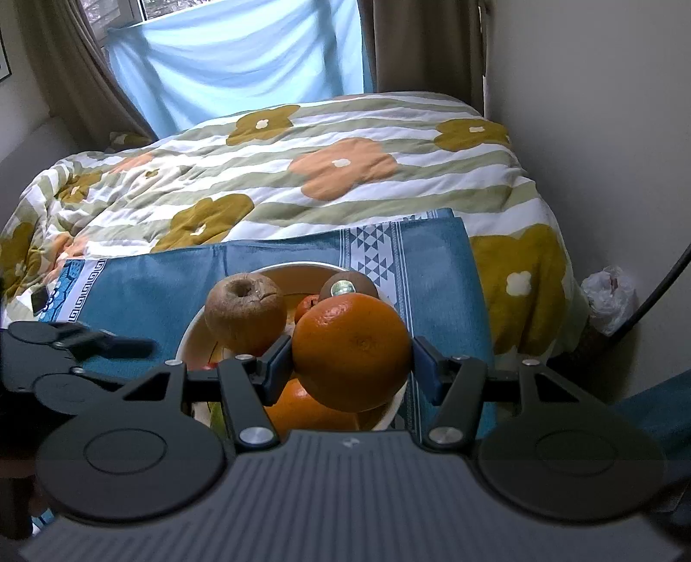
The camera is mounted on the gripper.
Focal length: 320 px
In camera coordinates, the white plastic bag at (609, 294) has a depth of 55.9 cm.
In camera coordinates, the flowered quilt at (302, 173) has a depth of 85.0 cm.
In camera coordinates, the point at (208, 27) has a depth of 113.8 cm.
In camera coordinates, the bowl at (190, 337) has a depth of 27.5 cm.
